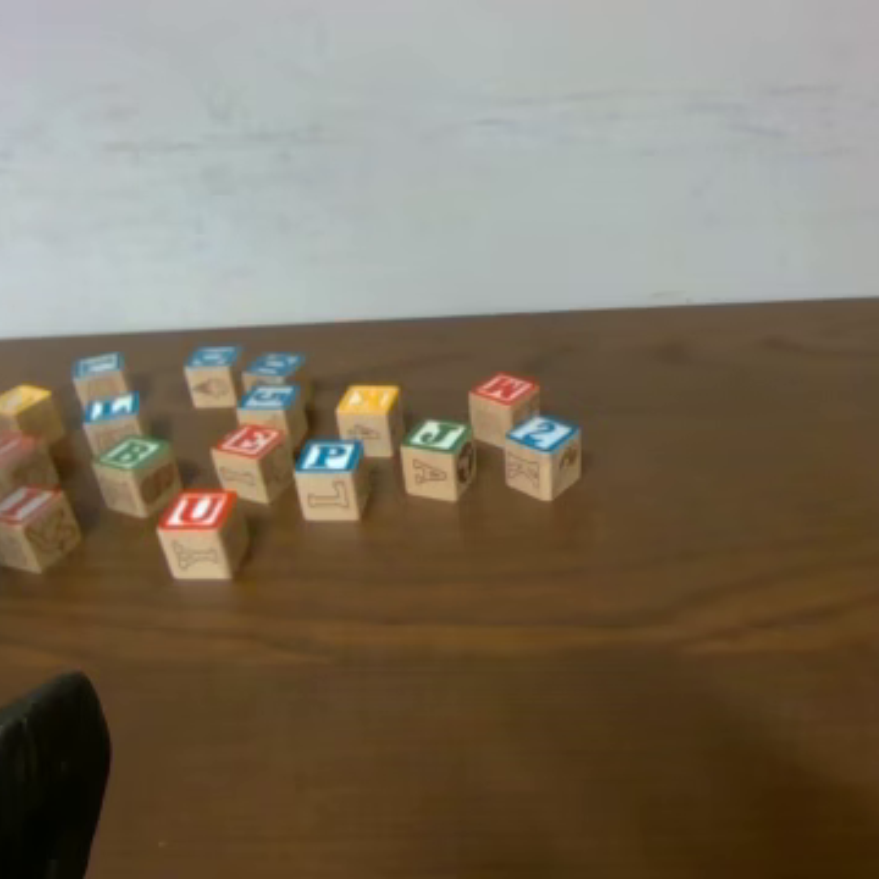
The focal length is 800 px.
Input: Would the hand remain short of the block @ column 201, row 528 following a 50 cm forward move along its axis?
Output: no
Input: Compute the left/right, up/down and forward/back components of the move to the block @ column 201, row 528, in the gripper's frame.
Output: The fingertips will meet the block @ column 201, row 528 after a gripper-frame move of 129 mm to the left, 116 mm down and 236 mm forward.
